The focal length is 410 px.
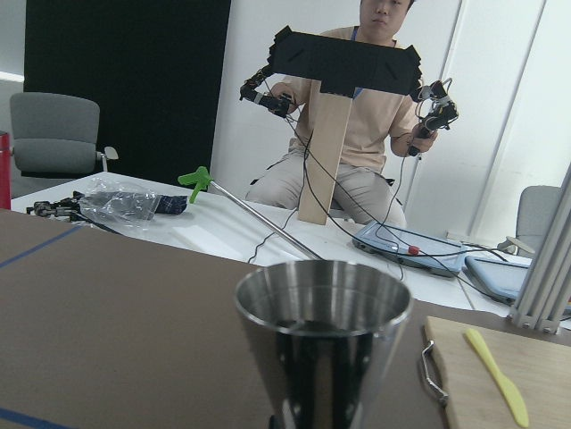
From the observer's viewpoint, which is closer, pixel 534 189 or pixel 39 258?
pixel 39 258

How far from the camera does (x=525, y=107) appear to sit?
2.334 m

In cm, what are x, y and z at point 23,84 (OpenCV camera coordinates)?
(-160.6, -80.9, 252.7)

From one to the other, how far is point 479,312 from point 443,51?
2.031m

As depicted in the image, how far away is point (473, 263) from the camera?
1127 millimetres

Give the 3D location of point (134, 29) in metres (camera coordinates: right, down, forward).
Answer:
(-0.862, -1.061, 2.354)

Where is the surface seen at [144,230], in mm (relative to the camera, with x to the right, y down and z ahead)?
(-355, 33, 1045)

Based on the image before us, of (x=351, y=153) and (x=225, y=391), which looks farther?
(x=351, y=153)

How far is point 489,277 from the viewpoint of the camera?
1.048m

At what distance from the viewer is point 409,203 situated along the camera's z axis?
259.4 centimetres

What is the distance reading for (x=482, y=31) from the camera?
2258 mm

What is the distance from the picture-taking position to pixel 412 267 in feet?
3.602

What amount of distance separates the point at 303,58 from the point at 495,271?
78.5cm

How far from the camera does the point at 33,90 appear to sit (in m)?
2.528

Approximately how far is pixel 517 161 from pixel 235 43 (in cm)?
178.6

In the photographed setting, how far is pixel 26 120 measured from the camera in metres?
2.224

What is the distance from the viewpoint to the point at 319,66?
1183mm

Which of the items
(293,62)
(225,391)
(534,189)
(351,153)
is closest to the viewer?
(225,391)

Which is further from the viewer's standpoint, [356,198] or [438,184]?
[438,184]

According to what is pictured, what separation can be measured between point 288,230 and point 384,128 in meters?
0.741

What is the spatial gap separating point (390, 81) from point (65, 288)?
0.967 metres

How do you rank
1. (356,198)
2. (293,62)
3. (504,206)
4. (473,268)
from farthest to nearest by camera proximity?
(504,206) > (356,198) > (293,62) > (473,268)

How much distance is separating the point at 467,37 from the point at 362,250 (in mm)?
1747
